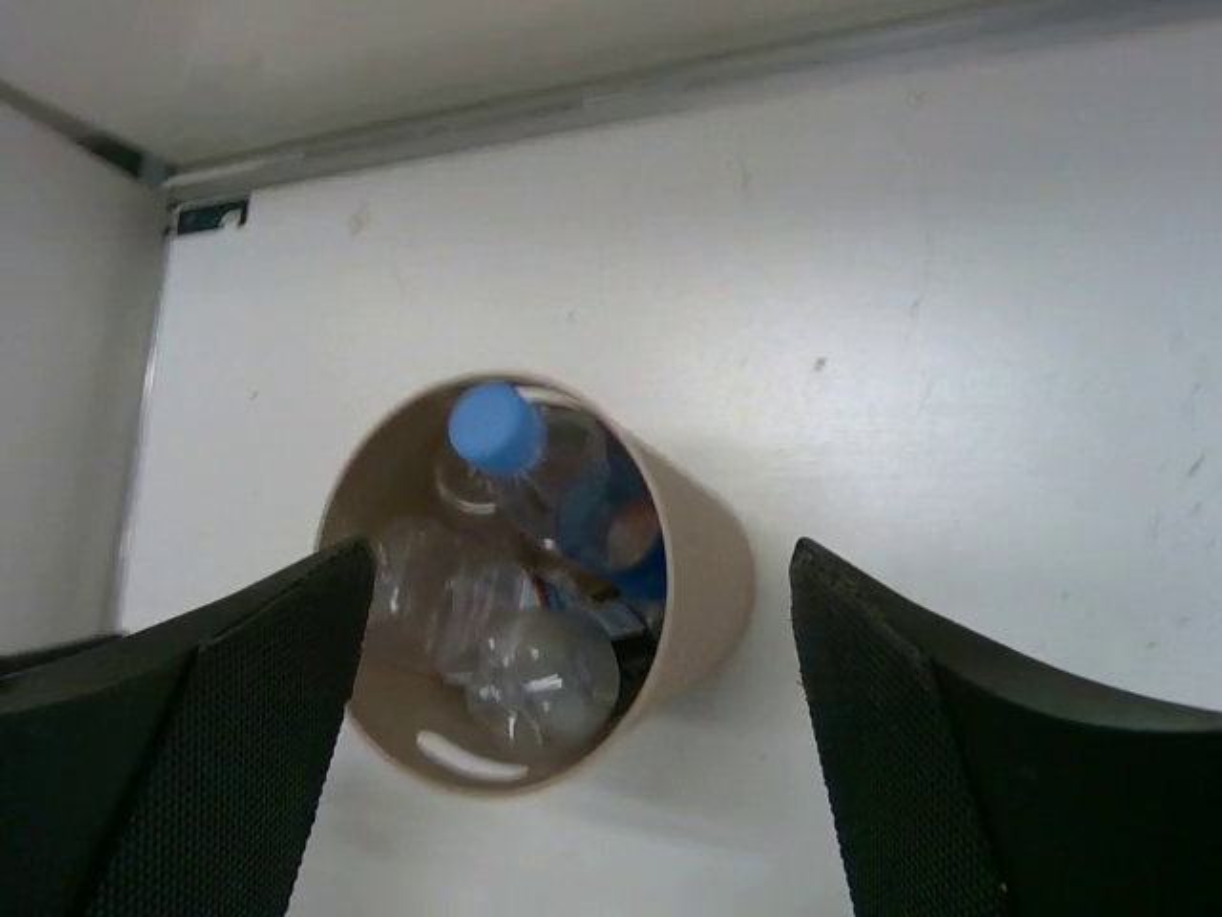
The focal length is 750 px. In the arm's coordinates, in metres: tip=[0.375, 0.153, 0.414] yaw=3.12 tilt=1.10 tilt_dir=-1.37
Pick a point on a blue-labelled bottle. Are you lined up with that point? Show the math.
Blue-labelled bottle: at (569, 488)
Spot straight below the gripper: (838, 582)
Gap right in the image ≈ -0.086 m
Gap up in the image ≈ 0.038 m
Image right, in the arm's axes = (cos(yaw), sin(yaw)) = (cos(3.12), sin(3.12)) = (-1.000, 0.022)
Image up, in the arm's axes = (-sin(yaw), cos(yaw)) = (-0.022, -1.000)
Move = gap right * image right + gap up * image up = -0.086 * (-1.000, 0.022) + 0.038 * (-0.022, -1.000) = (0.085, -0.040) m
Goal = tip + move = (0.375, 0.153) + (0.085, -0.040) = (0.460, 0.113) m
Distance to move = sqrt(0.085^2 + (-0.040)^2) = 0.094 m
Lined up (within 0.02 m)? 0.094 >= 0.02, so no
